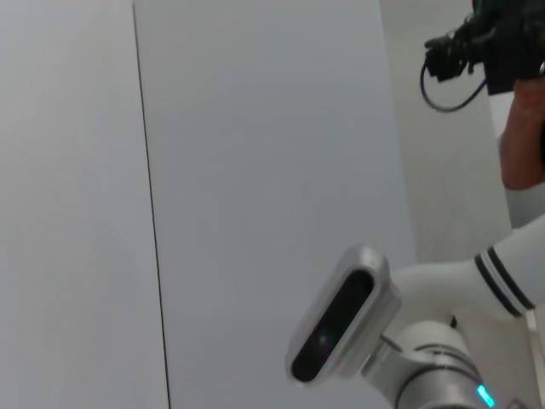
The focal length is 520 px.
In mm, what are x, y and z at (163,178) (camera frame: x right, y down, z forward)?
(-161, -45, 813)

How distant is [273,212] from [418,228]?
1027mm

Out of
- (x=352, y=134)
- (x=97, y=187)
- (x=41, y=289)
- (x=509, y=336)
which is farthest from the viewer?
(x=509, y=336)

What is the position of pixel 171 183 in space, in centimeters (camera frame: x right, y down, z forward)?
(-14.8, -3.7, 81.0)

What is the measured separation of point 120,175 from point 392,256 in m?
0.41

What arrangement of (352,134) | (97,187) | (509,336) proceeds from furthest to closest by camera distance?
(509,336) > (352,134) > (97,187)

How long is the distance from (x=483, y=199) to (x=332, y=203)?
1.08m

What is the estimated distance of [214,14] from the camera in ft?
2.73

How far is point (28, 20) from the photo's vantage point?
0.57 meters

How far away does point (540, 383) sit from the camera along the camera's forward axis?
153.6 cm

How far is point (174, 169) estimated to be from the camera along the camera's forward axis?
812 millimetres

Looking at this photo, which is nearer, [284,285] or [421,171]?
[284,285]

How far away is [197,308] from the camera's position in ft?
2.57

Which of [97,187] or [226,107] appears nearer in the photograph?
[97,187]

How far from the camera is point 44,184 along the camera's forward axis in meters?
0.56

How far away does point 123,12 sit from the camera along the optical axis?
0.82 metres

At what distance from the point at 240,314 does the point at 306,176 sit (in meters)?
0.23

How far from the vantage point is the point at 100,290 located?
637mm

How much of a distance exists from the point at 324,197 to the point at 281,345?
0.23 m

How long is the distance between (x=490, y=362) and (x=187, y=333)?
1155 millimetres

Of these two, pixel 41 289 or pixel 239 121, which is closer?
pixel 41 289

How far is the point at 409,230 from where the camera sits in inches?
30.11

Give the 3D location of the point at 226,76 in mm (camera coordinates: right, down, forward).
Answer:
(-62, -206, 818)
